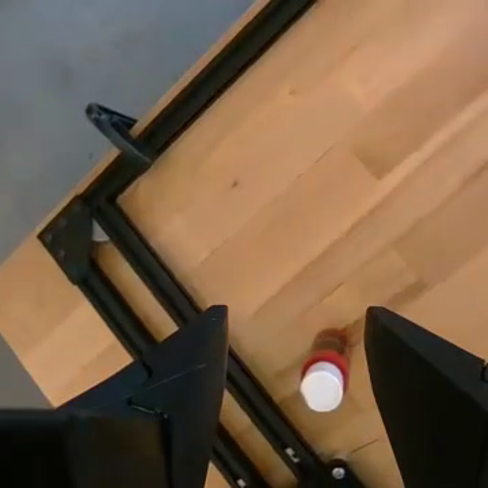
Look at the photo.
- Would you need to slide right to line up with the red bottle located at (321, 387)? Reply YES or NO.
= YES
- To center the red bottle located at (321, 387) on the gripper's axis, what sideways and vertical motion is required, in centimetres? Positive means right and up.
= 3.2, -12.5
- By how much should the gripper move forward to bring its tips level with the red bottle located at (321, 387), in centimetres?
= 13.8
